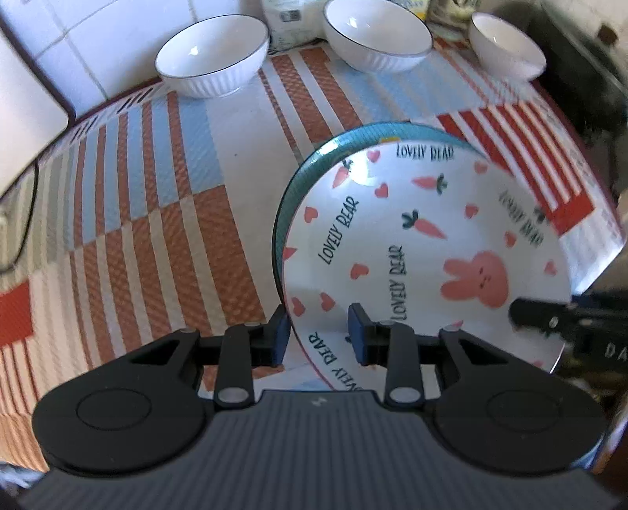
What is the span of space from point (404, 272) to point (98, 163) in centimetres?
32.9

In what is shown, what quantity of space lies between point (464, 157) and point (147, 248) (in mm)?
269

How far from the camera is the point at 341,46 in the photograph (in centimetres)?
23.4

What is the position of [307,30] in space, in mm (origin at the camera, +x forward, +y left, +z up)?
(272, 13, 244)

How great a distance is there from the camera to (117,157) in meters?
0.254

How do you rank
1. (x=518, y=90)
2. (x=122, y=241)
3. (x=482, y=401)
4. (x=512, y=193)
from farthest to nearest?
1. (x=518, y=90)
2. (x=122, y=241)
3. (x=512, y=193)
4. (x=482, y=401)

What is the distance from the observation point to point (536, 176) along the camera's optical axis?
0.254 metres

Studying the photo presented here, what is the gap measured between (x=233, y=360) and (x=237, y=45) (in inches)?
12.31

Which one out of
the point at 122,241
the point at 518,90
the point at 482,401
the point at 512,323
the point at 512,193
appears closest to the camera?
the point at 482,401

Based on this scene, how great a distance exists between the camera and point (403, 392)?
0.062m

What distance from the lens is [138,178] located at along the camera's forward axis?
24.6 cm

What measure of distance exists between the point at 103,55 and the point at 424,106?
38.3 centimetres

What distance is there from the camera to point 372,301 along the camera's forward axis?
0.175m

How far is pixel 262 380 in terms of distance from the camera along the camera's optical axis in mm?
200

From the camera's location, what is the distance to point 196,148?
0.255m

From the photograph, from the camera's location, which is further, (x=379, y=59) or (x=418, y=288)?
(x=379, y=59)

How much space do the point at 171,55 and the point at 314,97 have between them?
164 mm

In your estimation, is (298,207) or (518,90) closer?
(298,207)

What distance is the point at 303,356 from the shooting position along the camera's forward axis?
8.18 inches

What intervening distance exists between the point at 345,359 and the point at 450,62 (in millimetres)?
374

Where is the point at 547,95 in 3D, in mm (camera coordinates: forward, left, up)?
(301, -348, 225)

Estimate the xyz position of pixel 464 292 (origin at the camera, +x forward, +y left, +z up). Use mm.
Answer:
(183, -101, -33)
